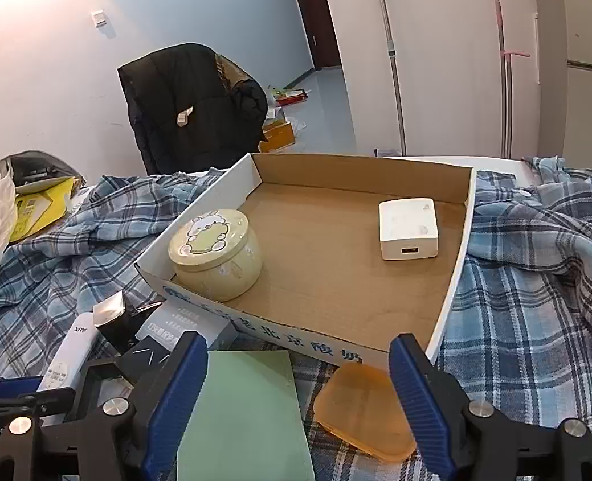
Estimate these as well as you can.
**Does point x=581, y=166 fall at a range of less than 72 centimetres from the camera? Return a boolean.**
false

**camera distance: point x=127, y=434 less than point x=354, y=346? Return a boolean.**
true

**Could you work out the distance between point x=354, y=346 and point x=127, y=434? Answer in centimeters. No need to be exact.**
13 centimetres

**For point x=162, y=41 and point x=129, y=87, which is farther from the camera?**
point x=162, y=41

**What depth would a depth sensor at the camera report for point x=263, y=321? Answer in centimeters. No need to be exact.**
20 centimetres

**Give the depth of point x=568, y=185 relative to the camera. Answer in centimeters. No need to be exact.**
24 centimetres

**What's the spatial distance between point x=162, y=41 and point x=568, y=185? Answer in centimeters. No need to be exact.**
249 centimetres

